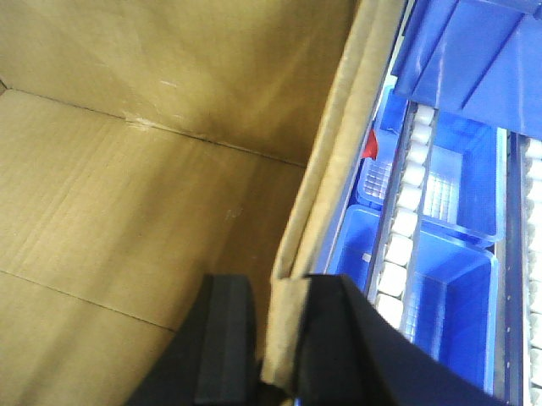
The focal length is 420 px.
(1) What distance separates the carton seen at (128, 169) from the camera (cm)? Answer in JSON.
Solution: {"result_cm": 34.4}
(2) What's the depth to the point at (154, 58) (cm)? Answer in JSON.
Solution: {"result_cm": 29.1}
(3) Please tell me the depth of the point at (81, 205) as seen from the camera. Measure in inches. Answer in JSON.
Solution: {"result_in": 12.9}
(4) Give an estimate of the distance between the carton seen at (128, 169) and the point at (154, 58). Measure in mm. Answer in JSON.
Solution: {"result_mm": 98}
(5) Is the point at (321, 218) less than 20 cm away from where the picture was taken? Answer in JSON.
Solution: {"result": true}
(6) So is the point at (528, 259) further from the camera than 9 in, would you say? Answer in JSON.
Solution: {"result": true}
